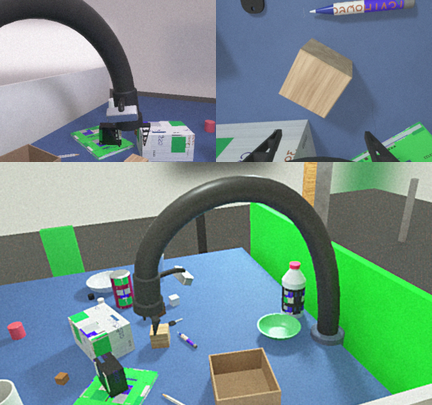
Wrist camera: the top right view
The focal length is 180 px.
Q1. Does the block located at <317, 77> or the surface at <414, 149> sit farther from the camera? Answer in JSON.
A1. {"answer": "surface at <414, 149>"}

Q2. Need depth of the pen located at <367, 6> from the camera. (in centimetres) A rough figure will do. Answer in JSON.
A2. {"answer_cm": 16}

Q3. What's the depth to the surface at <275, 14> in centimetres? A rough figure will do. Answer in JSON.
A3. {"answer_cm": 18}

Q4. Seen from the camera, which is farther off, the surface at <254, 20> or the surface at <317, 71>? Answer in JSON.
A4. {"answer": "surface at <254, 20>"}

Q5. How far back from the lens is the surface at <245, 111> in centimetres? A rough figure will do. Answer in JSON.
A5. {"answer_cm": 24}

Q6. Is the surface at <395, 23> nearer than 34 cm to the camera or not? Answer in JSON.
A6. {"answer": true}

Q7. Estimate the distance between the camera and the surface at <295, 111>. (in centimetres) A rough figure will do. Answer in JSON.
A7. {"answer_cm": 23}

